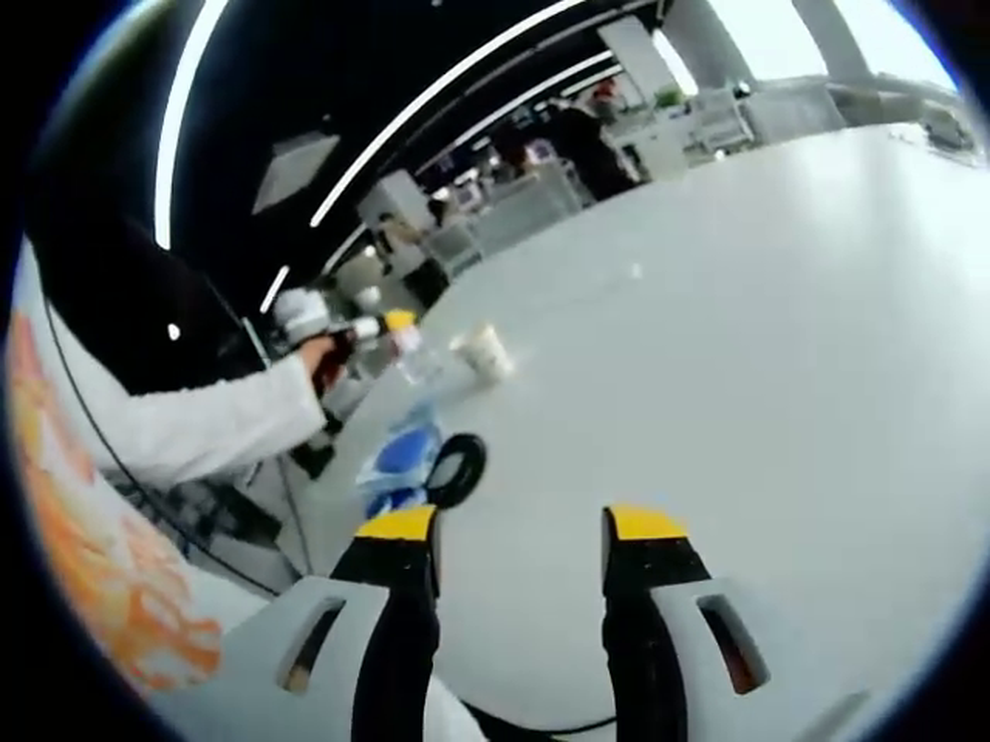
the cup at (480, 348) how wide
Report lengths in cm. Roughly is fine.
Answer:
6 cm
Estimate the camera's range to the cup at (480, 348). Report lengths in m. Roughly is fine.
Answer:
0.46 m
